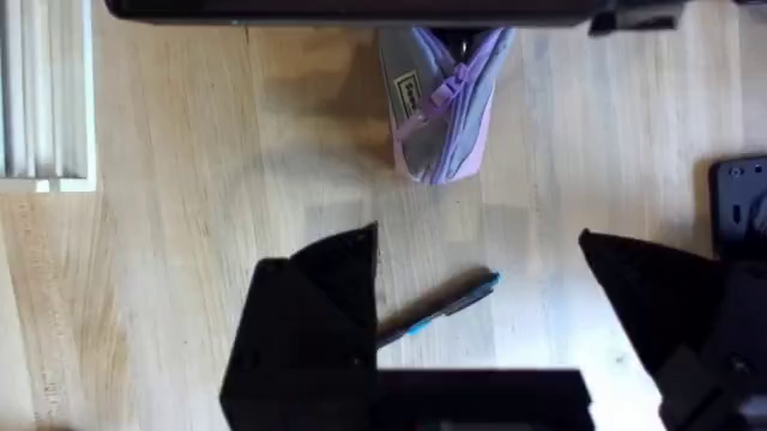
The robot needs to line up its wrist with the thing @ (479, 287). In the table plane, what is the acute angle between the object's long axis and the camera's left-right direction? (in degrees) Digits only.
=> 27
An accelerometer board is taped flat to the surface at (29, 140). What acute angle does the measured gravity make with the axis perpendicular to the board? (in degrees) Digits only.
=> 82
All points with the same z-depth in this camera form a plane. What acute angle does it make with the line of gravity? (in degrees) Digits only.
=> 86
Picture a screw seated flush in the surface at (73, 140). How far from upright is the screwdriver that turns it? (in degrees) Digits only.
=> 11
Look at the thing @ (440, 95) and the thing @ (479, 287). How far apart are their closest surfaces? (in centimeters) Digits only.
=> 8.8
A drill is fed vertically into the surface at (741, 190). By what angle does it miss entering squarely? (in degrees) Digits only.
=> 4
